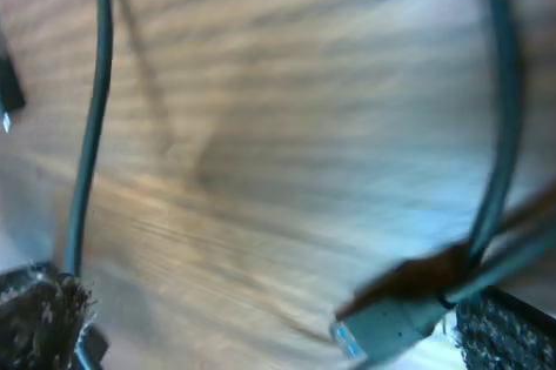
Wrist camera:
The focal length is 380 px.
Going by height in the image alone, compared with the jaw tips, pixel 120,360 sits lower.
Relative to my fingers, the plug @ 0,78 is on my left.
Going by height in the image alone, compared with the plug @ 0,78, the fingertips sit lower.
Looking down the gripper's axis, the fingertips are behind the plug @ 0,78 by 7.8 cm.
